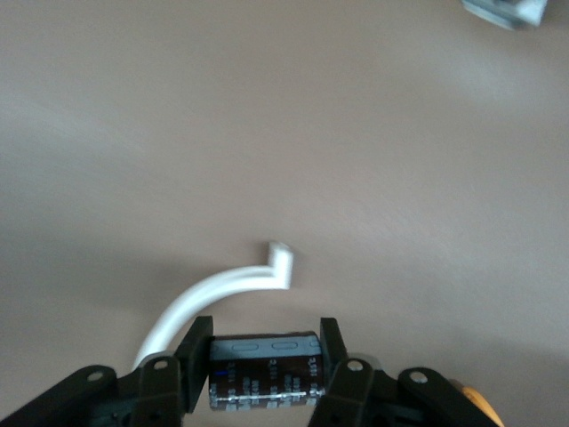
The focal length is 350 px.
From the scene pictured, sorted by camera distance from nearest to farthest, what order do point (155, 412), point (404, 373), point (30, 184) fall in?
point (155, 412) < point (404, 373) < point (30, 184)

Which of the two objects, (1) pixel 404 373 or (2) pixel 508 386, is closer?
(1) pixel 404 373

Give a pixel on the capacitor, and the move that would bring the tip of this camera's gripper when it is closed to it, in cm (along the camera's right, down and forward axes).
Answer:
(267, 369), offset (0.3, -0.3, -3.1)

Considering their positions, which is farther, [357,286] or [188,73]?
[357,286]

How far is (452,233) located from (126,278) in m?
0.239

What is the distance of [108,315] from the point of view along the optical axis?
0.752 ft

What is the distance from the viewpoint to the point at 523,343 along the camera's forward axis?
0.907 ft

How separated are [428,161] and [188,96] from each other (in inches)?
7.10

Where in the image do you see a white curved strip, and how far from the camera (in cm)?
(221, 293), 22.1 cm

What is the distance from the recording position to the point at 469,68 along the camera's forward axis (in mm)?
263

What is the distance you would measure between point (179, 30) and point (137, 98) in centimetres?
5.4

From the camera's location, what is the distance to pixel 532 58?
27.1 centimetres

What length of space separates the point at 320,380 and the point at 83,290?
6.90 inches

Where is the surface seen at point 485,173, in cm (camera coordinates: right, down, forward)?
(15.5, -3.5, 26.7)

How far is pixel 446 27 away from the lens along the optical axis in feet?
0.853

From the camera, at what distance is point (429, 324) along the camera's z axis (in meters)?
0.263

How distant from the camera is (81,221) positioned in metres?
0.225

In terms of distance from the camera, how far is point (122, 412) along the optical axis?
0.104 m

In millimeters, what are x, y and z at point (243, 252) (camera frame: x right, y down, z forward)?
(-31, 24, 241)
